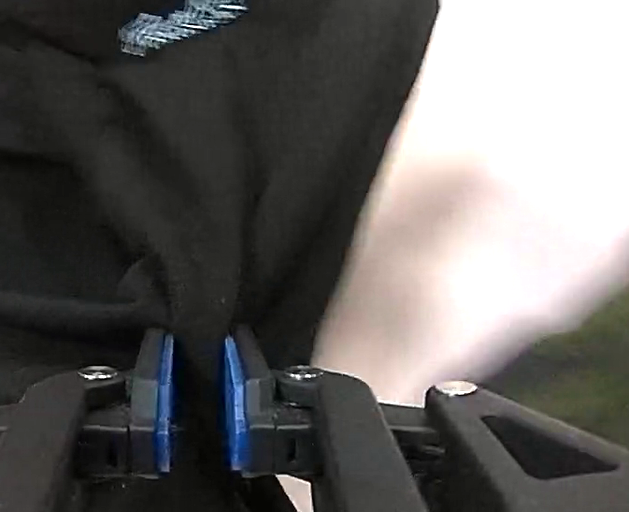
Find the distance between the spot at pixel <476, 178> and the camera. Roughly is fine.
351 millimeters
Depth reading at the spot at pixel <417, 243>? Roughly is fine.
321 millimeters
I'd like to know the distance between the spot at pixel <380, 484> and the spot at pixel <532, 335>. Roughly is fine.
242 millimeters
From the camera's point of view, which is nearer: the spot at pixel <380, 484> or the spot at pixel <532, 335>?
the spot at pixel <380, 484>
